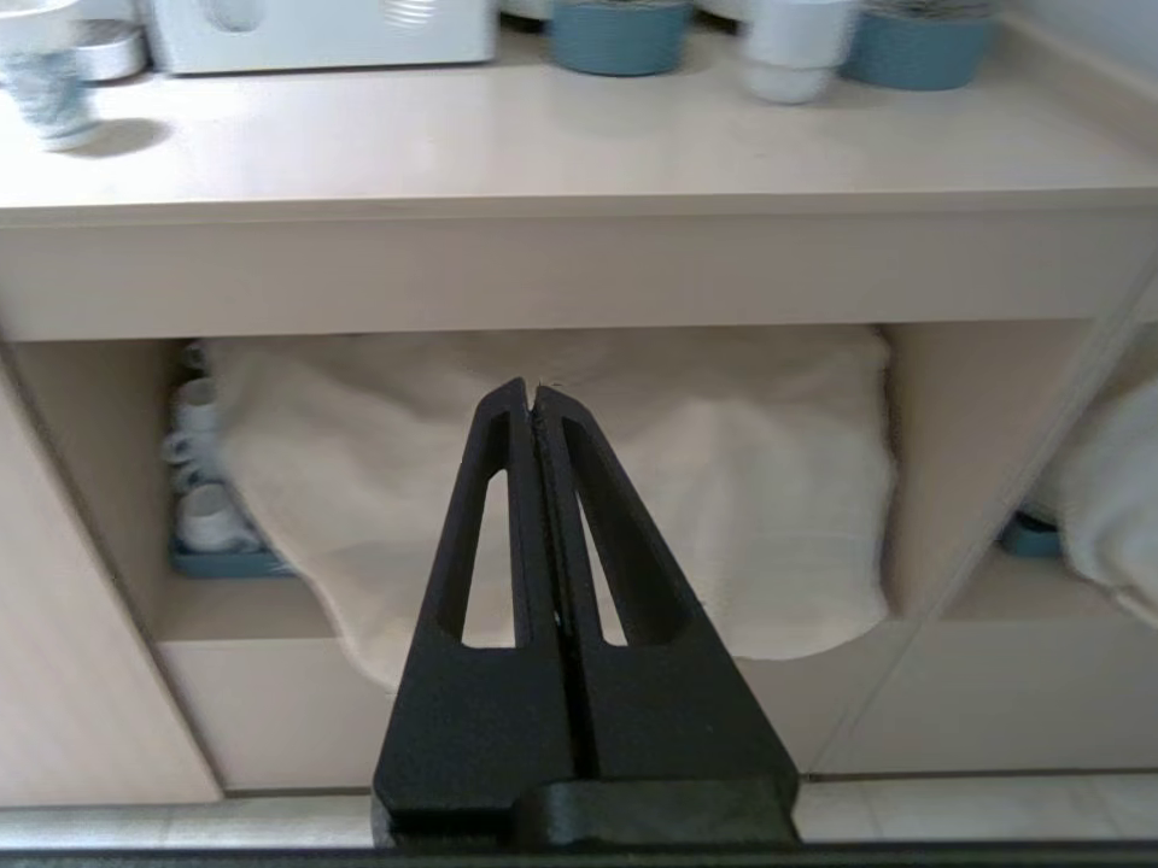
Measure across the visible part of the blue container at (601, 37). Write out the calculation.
Actual size ≈ 11.1 cm
Edges: (549, 37), (684, 37)
Apparent size = 684 − 549 = 135 px
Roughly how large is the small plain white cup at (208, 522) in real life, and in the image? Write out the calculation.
Actual size ≈ 7.8 cm
Edges: (188, 492), (228, 551)
Apparent size = √((228 − 188)² + (551 − 492)²) = 71 px
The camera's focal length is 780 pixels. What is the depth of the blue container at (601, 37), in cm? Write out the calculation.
Distance from the camera = focal length × actual size ÷ apparent size = 780 × 11.1 ÷ 135 = 64.1 cm
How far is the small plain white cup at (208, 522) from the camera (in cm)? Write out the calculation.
Distance from the camera = focal length × actual size ÷ apparent size = 780 × 7.8 ÷ 71 = 85.7 cm
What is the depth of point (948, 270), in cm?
53.4
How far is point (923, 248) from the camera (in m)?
0.521
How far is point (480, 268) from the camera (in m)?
0.523
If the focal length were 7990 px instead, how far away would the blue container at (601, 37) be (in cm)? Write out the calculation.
Distance from the camera = focal length × actual size ÷ apparent size = 7990 × 11.1 ÷ 135 = 657.0 cm
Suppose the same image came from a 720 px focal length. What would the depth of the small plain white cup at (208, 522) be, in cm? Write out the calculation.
Distance from the camera = focal length × actual size ÷ apparent size = 720 × 7.8 ÷ 71 = 79.1 cm
